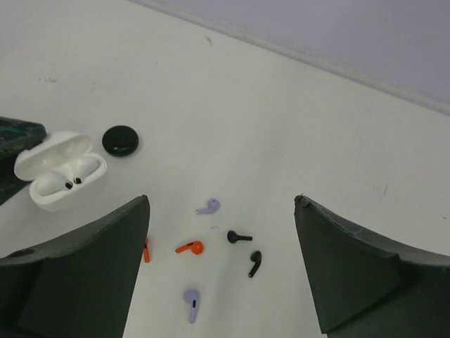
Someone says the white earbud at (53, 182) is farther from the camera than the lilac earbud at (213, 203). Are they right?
no
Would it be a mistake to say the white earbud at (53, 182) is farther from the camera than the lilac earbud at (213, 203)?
yes
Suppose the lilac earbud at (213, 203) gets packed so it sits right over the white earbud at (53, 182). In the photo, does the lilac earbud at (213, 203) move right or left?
left
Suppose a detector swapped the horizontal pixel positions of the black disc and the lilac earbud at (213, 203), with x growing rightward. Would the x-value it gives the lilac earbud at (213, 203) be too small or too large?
too small
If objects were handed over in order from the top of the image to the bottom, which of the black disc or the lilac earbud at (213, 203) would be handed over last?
the lilac earbud
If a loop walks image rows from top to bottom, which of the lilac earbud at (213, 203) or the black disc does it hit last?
the lilac earbud
